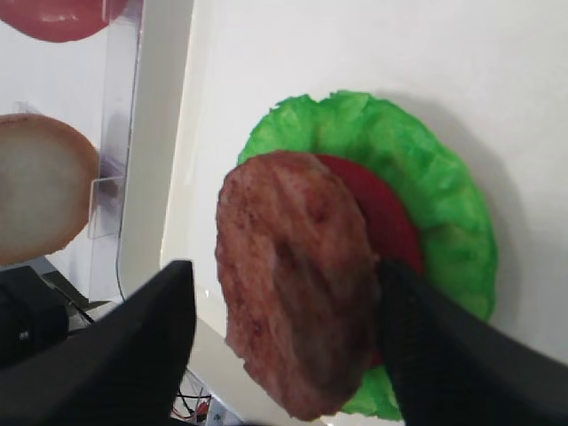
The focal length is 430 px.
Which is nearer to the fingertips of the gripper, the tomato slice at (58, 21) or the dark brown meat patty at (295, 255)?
the dark brown meat patty
